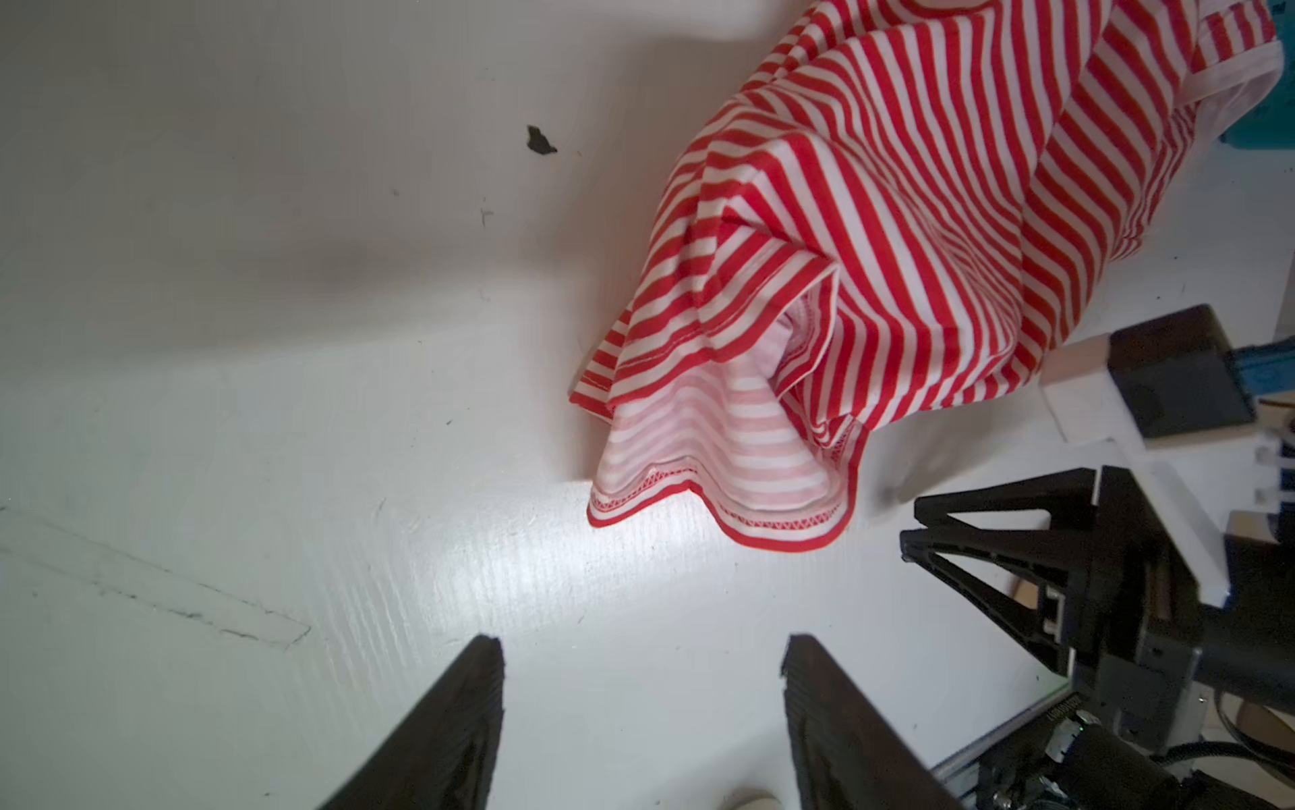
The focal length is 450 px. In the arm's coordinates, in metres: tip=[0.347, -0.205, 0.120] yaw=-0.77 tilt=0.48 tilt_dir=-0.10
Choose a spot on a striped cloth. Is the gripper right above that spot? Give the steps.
Striped cloth: at (757, 333)
Spot straight below the gripper: (546, 491)
Offset right in the image ≈ 0.058 m
Offset up in the image ≈ 0.062 m
Image right, in the arm's axes = (cos(yaw), sin(yaw)) = (cos(-0.77), sin(-0.77)) = (0.718, -0.696)
Image up, in the arm's axes = (-sin(yaw), cos(yaw)) = (0.696, 0.718)
Move = offset right · image right + offset up · image up = 0.058 · (0.718, -0.696) + 0.062 · (0.696, 0.718) = (0.085, 0.004) m
New position = tip + move = (0.347, -0.205) + (0.085, 0.004) = (0.432, -0.201) m
Length of the move = √(0.085² + 0.004²) = 0.085 m
Lined up (within 0.02 m)? 0.085 ≥ 0.02, so no
